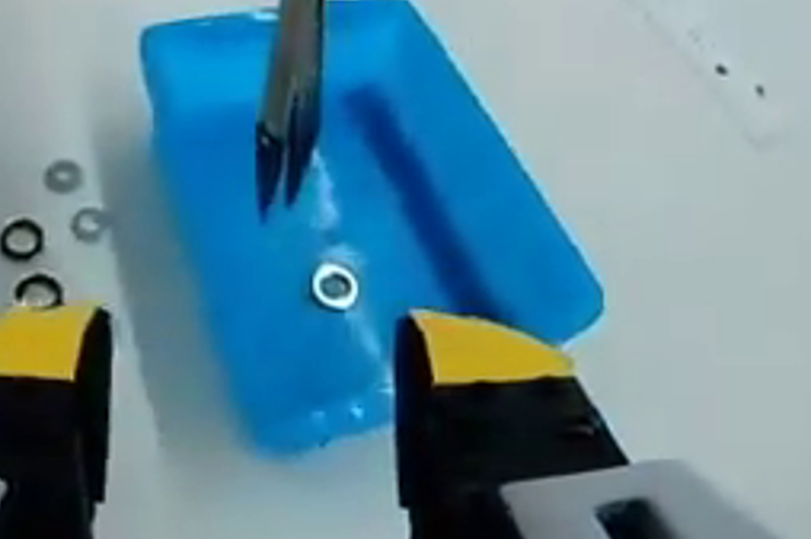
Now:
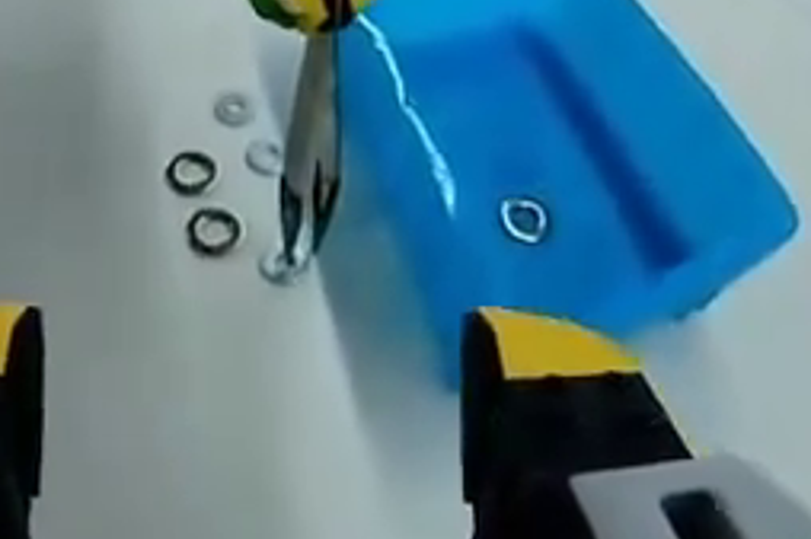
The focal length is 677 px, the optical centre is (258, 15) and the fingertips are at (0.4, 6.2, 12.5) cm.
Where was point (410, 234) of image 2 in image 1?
[214, 305]
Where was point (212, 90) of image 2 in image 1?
[44, 158]
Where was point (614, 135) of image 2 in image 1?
[438, 200]
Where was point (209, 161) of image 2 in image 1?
[38, 228]
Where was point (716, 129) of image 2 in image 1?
[527, 203]
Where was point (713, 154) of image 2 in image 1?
[524, 228]
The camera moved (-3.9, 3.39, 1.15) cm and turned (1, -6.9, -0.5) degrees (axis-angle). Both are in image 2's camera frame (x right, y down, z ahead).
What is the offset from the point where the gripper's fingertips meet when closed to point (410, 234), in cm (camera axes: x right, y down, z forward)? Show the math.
Match in image 1: (214, 305)
Lens distortion: too large to triangulate
Depth ~ 20.7 cm
Right of the camera ~ 4.9 cm
Down from the camera ~ 7.1 cm
Offset = (right, down, depth) - fingertips = (4.9, 7.1, 20.7) - (0.4, 6.2, 12.5) = (4.5, 0.9, 8.2) cm
Between the fingers? no
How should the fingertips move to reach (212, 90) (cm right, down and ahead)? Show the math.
Match in image 1: (44, 158)
Lens distortion: too large to triangulate
Depth ~ 27.2 cm
Right of the camera = (x - centre x) * depth / focal length = (212 - 258) * 27.2 / 677 = -1.8 cm
Down from the camera = (y - centre y) * depth / focal length = (90 - 15) * 27.2 / 677 = 3.0 cm
Offset = (right, down, depth) - fingertips = (-1.8, 3.0, 27.2) - (0.4, 6.2, 12.5) = (-2.2, -3.2, 14.7) cm
Between the fingers? no
